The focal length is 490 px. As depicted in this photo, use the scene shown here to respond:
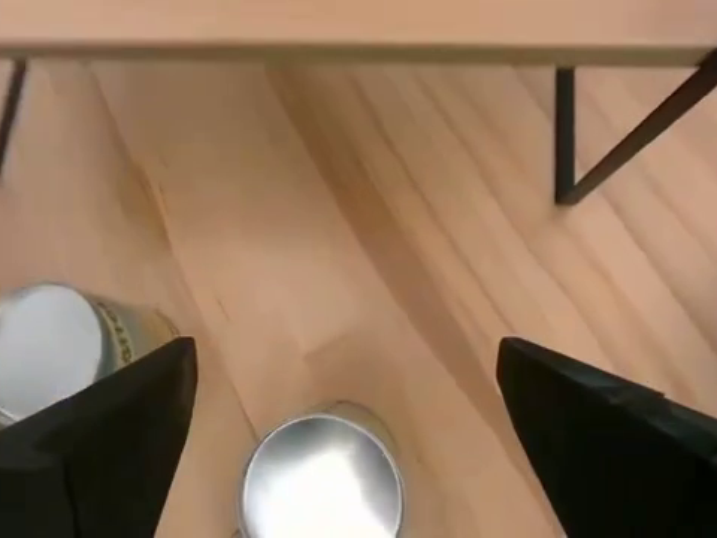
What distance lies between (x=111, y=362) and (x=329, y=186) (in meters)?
0.173

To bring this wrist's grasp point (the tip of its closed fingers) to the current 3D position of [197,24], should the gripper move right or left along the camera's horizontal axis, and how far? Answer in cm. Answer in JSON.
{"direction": "left", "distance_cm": 6.4}

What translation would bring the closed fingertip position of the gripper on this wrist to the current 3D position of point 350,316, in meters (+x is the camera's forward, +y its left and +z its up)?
(0.190, 0.005, -0.010)

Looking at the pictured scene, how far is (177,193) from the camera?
0.323m

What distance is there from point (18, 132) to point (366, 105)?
0.860ft

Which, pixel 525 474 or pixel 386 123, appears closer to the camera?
pixel 525 474

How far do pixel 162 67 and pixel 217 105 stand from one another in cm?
5.7

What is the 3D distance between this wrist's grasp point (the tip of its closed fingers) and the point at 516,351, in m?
0.034

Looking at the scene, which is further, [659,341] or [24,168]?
[24,168]

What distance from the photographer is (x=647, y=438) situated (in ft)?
0.232

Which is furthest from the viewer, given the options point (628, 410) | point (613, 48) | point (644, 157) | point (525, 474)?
point (644, 157)

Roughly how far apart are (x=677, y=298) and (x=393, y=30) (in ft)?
0.744

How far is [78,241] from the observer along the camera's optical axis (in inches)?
12.54

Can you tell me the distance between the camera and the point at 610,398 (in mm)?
79

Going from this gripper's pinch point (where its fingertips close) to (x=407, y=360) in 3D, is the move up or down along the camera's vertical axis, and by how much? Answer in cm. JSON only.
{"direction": "down", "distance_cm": 3.6}

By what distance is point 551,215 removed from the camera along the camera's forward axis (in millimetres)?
308

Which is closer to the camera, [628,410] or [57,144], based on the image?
[628,410]

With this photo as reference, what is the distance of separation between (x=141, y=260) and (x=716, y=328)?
0.348 meters

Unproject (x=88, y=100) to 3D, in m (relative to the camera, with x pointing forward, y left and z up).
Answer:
(0.343, 0.202, 0.126)

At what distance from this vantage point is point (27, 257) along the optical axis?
0.318m

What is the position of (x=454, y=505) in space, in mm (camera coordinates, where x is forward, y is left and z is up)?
(278, -54, -134)

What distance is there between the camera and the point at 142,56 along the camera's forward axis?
19.1 centimetres

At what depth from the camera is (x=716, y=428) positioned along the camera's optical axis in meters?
0.070

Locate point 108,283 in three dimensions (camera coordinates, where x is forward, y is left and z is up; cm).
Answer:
(31.1, 16.9, -1.0)

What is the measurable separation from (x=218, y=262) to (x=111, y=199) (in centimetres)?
9.4

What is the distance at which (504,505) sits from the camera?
0.277m

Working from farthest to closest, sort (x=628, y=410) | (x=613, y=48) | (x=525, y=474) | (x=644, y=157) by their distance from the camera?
(x=644, y=157) → (x=525, y=474) → (x=613, y=48) → (x=628, y=410)
